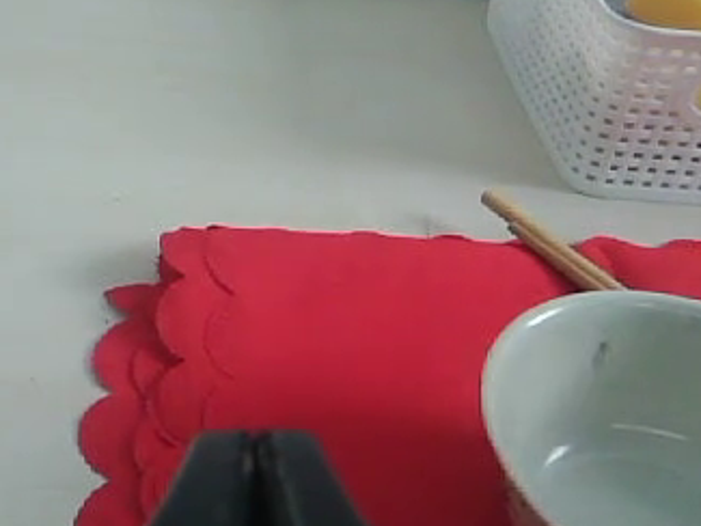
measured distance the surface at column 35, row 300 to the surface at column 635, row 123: 272 mm
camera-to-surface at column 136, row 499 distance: 325 mm
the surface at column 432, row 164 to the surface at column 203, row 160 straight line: 111 mm
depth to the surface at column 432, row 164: 515 mm
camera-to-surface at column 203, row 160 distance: 485 mm
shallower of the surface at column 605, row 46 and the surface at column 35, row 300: the surface at column 35, row 300
